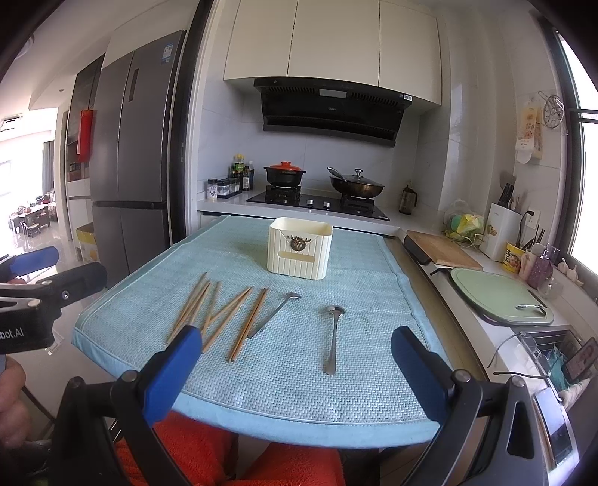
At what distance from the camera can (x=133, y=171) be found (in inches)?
40.59

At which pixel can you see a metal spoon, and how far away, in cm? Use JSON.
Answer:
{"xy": [330, 360], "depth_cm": 35.8}

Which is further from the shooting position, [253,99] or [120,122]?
[253,99]

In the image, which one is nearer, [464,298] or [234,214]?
[464,298]

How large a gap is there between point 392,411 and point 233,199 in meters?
1.19

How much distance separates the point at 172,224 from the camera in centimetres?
110.9

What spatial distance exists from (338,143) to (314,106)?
32.6cm

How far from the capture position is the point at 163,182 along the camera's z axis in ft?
3.38

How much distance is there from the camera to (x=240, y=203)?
1.12m

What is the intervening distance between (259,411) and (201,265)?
0.46 m

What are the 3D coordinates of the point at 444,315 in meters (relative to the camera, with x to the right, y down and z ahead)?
(0.387, 0.147, 0.491)

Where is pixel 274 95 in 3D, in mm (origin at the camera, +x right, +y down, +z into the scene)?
(-129, -1005, 1148)

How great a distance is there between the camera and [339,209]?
119.2 centimetres

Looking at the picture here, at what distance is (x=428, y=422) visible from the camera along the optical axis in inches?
9.36

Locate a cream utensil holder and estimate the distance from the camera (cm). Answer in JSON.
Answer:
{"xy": [300, 247], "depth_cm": 58.0}

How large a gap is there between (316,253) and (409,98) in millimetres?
1090

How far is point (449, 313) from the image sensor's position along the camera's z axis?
496 mm

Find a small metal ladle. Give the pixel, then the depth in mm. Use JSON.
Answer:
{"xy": [274, 314], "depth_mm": 462}

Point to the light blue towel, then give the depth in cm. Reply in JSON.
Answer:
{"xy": [291, 381], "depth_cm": 31.4}

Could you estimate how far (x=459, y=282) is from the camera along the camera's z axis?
1.616 feet

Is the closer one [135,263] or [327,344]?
[327,344]
